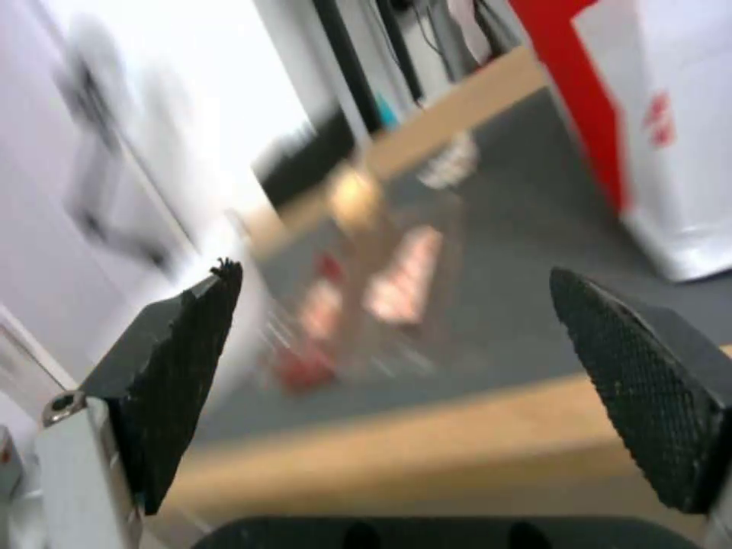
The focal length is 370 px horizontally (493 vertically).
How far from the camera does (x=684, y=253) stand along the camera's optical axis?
0.23 metres

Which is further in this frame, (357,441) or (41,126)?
(41,126)

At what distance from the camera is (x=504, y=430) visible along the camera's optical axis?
0.24 metres

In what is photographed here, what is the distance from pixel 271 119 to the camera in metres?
0.94

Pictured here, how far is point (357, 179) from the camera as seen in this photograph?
0.55 meters

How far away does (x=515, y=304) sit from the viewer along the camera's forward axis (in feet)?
0.98

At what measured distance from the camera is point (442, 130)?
0.65 m

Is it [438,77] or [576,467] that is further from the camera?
[438,77]

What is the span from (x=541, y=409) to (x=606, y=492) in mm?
48

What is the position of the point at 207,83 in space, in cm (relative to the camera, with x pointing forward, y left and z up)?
(93.0, 40.3, 35.1)

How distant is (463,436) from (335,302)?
232 millimetres

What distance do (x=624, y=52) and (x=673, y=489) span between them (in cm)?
19.0

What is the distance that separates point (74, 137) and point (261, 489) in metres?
1.04

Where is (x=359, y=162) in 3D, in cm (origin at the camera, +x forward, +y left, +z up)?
(82.5, 1.8, 17.8)

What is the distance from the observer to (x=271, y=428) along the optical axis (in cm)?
37.9

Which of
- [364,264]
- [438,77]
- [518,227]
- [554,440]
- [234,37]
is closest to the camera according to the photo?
[554,440]

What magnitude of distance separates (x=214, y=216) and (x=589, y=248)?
1.03 metres

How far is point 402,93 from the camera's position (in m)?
1.56

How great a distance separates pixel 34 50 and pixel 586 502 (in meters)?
1.33

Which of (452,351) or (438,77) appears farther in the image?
(438,77)

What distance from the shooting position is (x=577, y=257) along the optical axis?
29.0 centimetres

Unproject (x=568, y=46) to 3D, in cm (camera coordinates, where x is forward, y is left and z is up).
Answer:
(22.0, -12.0, 10.0)

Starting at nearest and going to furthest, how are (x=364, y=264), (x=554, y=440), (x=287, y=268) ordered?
(x=554, y=440) → (x=364, y=264) → (x=287, y=268)
